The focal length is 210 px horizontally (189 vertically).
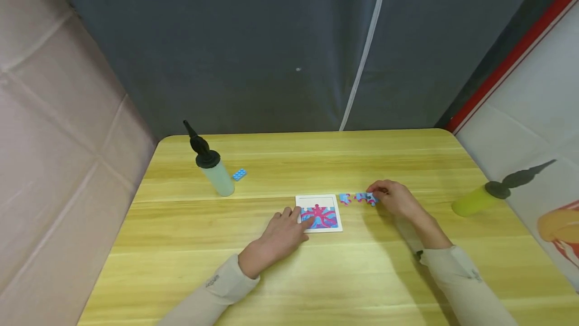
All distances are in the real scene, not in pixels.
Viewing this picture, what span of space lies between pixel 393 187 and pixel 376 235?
0.136m

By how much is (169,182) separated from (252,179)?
23.1cm

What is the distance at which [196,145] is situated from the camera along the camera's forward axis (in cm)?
39.7

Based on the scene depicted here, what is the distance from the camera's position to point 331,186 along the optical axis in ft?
1.910

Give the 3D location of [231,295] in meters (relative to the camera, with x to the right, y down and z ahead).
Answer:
(-0.097, 0.242, 0.345)

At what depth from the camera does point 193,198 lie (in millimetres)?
575

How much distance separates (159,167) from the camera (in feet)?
2.018

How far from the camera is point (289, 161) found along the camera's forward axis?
631mm

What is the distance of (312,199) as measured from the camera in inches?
22.13

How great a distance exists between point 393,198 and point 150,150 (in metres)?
0.720

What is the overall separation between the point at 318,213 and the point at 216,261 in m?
0.265

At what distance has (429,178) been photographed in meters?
0.605

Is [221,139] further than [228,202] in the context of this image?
Yes

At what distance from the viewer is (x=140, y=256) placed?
0.475 metres

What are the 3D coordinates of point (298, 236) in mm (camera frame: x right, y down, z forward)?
(17, 168, 433)

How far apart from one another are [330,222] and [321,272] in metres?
0.125

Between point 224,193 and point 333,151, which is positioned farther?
point 333,151

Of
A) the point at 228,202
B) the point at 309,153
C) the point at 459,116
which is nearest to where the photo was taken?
the point at 228,202

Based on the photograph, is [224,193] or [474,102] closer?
[224,193]

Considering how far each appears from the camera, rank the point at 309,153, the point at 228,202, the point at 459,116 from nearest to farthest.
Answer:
the point at 228,202 < the point at 309,153 < the point at 459,116

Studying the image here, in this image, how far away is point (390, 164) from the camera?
0.628 m

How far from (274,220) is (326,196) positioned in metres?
0.178

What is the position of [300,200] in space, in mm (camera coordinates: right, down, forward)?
(26, 112, 561)
